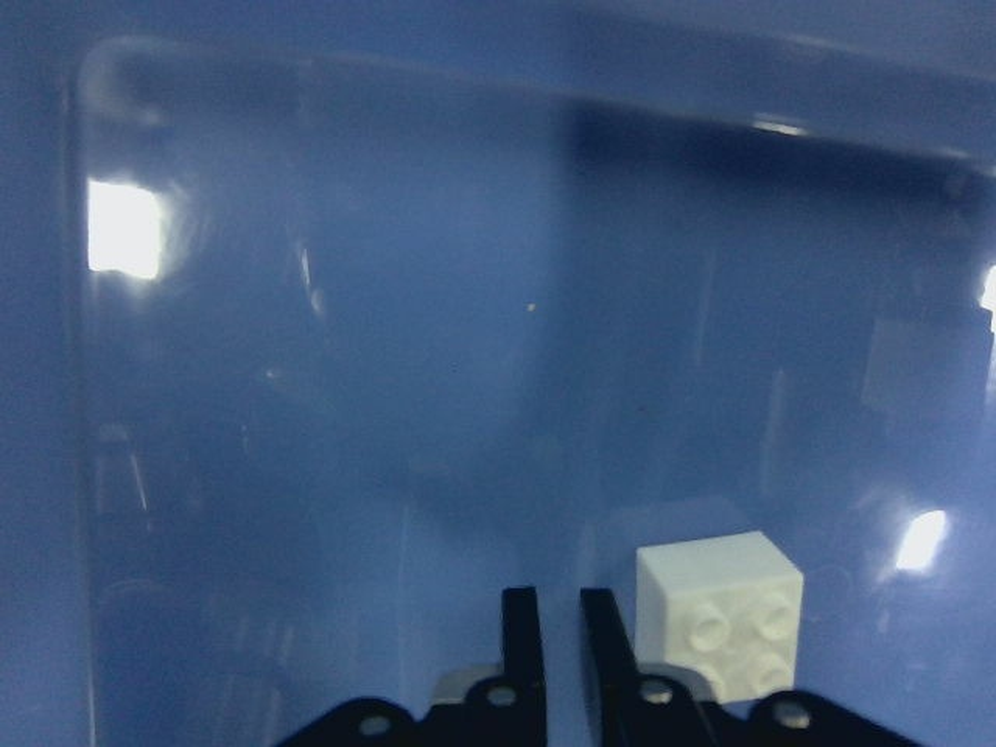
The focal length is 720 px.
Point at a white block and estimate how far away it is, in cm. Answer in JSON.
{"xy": [721, 598], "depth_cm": 15.5}
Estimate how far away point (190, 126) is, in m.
0.128
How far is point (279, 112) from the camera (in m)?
0.130
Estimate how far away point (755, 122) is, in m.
0.143
